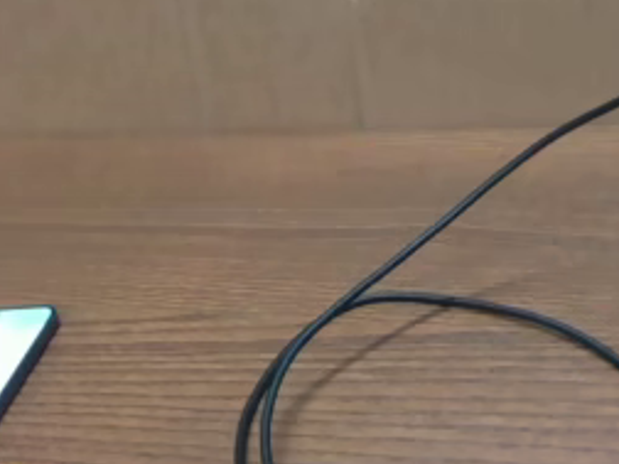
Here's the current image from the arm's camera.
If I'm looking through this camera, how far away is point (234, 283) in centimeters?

48.6

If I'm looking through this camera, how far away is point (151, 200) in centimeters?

60.3

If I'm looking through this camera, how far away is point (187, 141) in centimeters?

69.8

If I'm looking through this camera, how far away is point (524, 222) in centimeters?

49.7

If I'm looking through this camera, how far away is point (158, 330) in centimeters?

45.7

